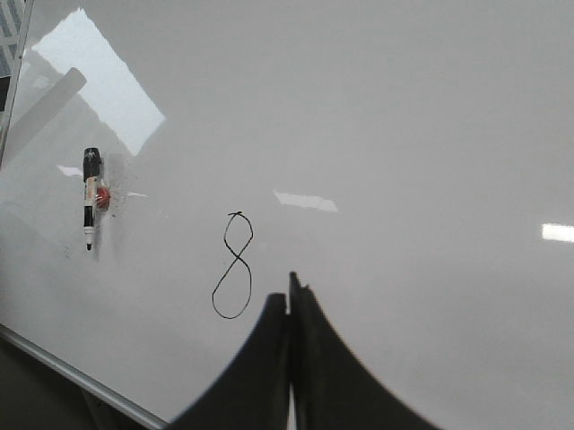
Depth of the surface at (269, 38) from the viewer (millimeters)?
Roughly 485 mm.
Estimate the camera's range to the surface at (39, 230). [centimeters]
Roughly 70.0 cm.
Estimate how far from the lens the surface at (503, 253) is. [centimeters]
Roughly 33.3 cm.
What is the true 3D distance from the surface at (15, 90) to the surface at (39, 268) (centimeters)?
Roughly 32.3 cm.
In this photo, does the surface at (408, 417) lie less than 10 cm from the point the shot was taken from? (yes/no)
Yes.
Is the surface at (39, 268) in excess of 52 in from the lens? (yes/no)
No.
